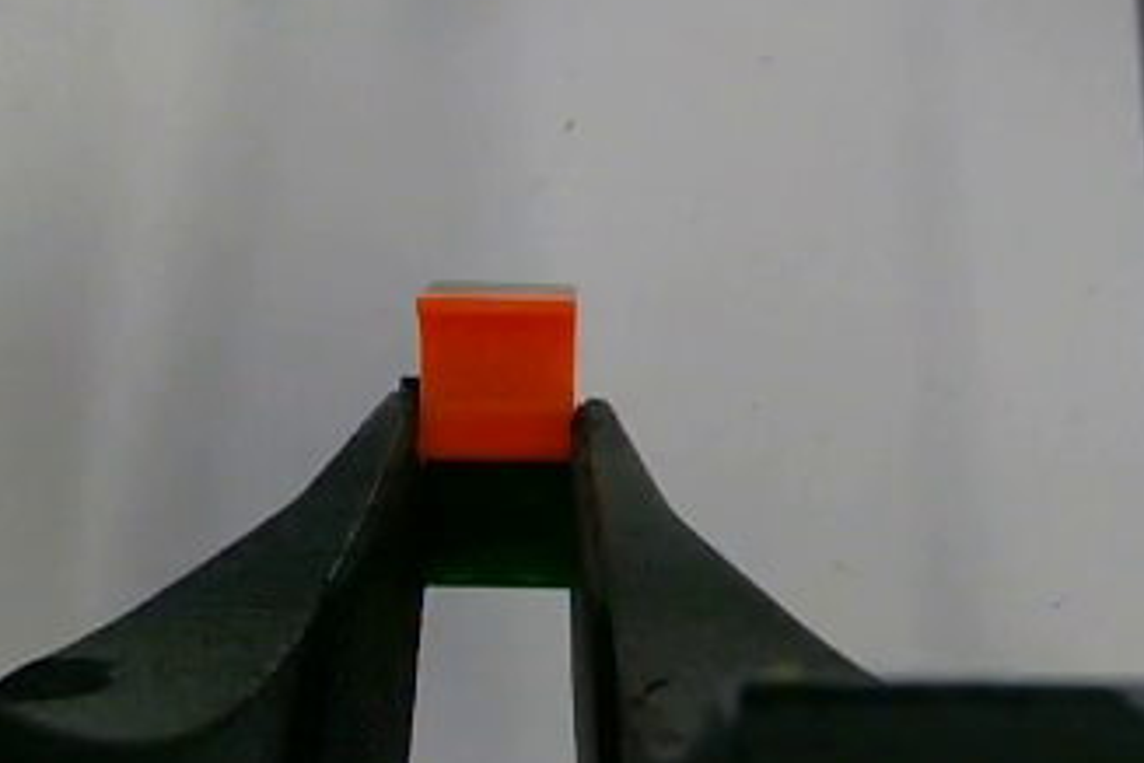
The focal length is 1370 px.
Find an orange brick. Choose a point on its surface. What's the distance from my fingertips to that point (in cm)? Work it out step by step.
Where the fingertips would meet: pixel (497, 423), depth ≈ 14.9 cm
Orange brick: pixel (498, 369), depth ≈ 14.0 cm
Forward = object depth − fingertip depth = 14.0 − 14.9 = -0.9 cm
Right of the fingertips ≈ 0.0 cm
Down from the fingertips ≈ -0.7 cm
Distance = √(forward² + right² + down²) = √((-0.9)² + 0.0² + (-0.7)²) = 1.1 cm
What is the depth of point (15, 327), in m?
0.310
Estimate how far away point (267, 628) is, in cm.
8.5
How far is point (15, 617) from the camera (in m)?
0.290
